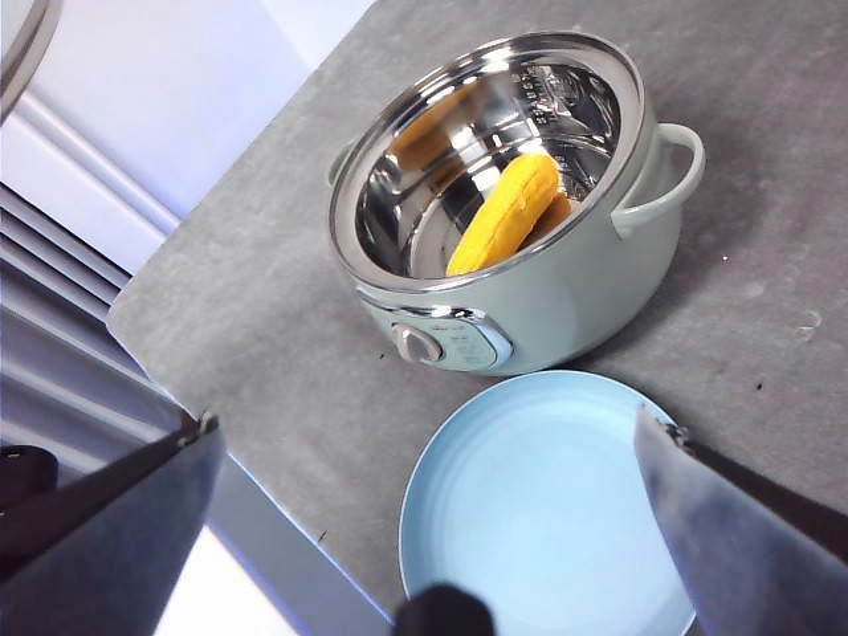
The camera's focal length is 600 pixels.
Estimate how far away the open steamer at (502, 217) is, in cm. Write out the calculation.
True size ≈ 23.0 cm
Edge pixels: (379, 326), (644, 94)
Size in pixels = √((644 − 379)² + (326 − 94)²) = 352 px
Distance = focal length × true size / size in pixels = 600 × 23.0 / 352 = 39.2 cm
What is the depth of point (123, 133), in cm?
140.0
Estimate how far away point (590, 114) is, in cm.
44.0
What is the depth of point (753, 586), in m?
0.091
